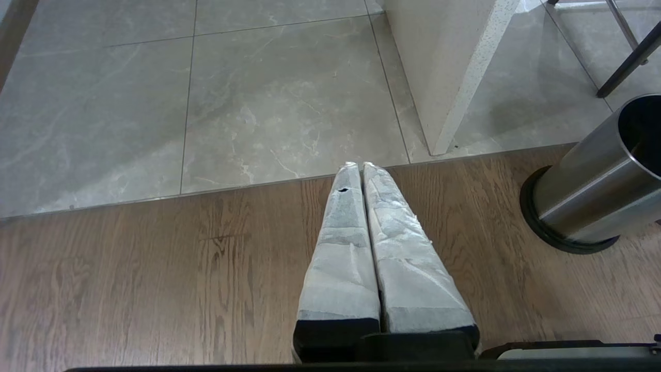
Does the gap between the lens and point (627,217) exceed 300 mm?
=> Yes
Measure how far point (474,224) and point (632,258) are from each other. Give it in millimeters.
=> 356 mm
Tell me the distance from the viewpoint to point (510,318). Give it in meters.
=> 0.718 m
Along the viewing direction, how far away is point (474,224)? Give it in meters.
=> 0.813 m
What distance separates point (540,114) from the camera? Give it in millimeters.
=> 946 mm
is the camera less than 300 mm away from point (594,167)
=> No
